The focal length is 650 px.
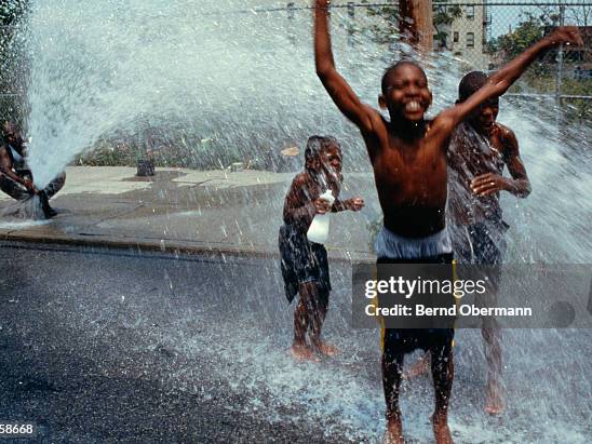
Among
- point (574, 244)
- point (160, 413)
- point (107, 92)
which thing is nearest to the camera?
point (160, 413)

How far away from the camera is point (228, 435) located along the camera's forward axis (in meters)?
3.11

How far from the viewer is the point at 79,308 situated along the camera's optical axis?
506cm

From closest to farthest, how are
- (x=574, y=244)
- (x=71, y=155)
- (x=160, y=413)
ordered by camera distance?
(x=160, y=413), (x=574, y=244), (x=71, y=155)

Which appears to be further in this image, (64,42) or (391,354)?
(64,42)

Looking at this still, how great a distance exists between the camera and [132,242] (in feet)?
22.3

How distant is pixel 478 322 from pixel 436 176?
5.73 feet

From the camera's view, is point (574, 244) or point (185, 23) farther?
point (185, 23)

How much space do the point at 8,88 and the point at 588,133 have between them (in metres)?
11.5

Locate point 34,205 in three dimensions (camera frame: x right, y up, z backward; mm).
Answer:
(-3236, 200, -8054)

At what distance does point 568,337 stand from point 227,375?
2262 millimetres

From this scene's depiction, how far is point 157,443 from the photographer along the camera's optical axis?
3063mm

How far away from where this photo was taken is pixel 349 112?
2.74 m

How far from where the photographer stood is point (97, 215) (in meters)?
8.17

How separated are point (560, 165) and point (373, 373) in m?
5.45

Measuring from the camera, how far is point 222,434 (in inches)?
123

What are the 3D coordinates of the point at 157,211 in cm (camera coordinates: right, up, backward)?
(-177, 14, -833)

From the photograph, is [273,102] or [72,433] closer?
[72,433]

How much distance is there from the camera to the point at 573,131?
953 centimetres

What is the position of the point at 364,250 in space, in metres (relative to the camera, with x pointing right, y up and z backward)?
(0.66, -0.27, -6.29)

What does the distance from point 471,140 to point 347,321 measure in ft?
5.97

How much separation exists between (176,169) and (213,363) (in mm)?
8431

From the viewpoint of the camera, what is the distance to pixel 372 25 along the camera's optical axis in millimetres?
10311
